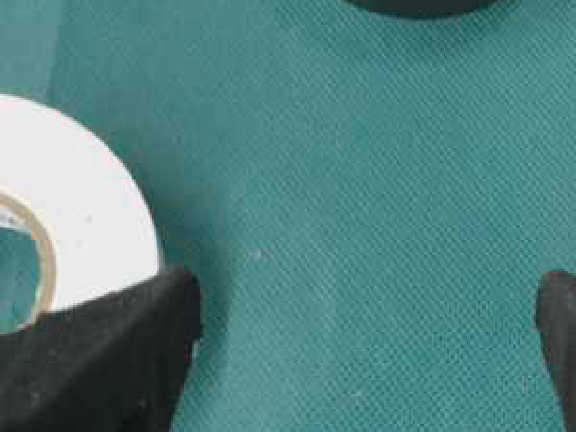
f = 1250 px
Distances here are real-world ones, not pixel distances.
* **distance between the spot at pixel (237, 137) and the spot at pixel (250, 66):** 0.7 inches
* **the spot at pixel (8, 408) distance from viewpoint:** 4.0 inches
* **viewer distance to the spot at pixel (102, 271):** 9.7 inches
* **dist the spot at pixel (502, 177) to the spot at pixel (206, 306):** 2.7 inches
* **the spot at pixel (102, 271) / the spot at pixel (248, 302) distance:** 1.3 inches
